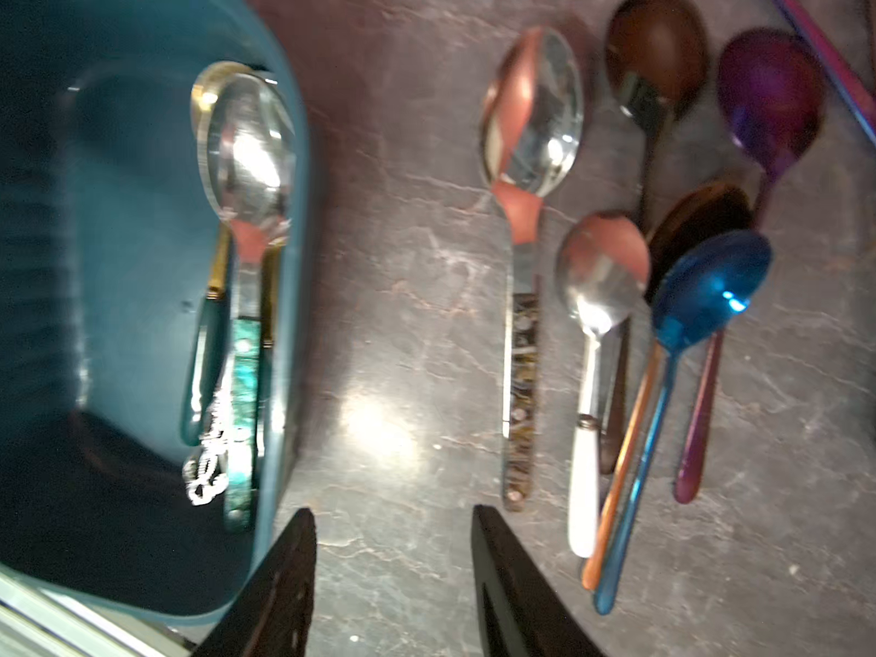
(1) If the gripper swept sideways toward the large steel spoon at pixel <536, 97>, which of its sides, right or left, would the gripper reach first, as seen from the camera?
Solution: Left.
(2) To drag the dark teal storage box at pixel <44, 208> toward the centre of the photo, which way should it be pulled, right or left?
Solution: Right.
